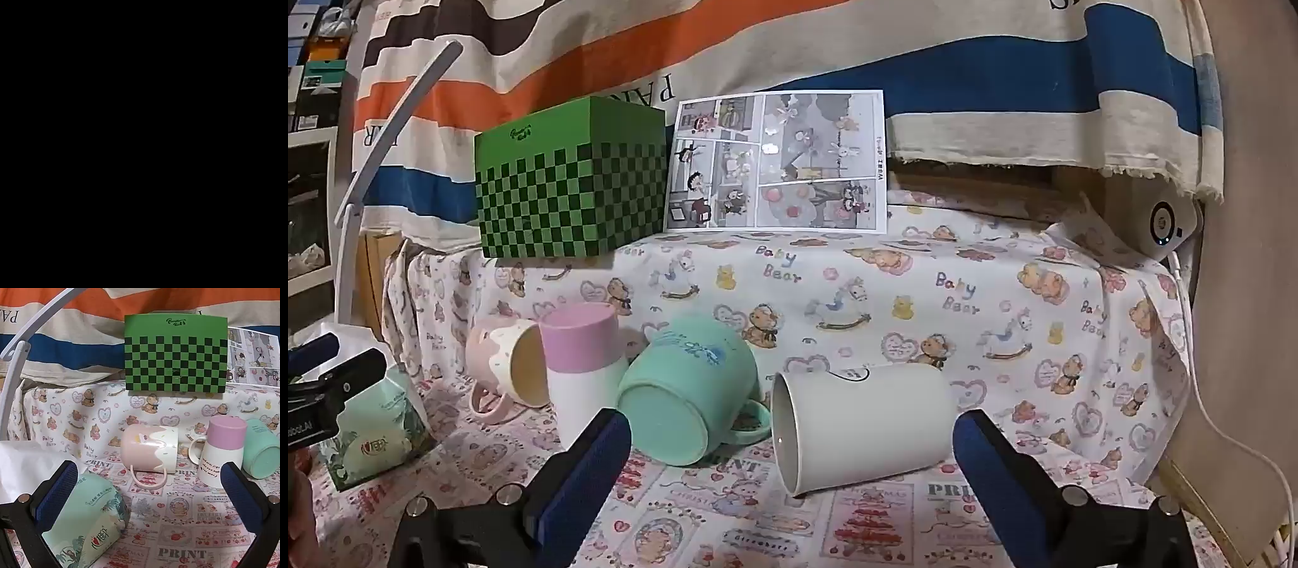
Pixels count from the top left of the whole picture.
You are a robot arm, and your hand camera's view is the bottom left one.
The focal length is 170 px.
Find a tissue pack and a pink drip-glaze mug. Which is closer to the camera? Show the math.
Tissue pack: at (91, 518), depth ≈ 14.6 cm
Pink drip-glaze mug: at (149, 451), depth ≈ 25.9 cm
Depths: 14.6 < 25.9
Answer: tissue pack
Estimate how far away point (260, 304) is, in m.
0.318
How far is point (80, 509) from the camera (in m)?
0.144
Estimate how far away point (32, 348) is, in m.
0.292
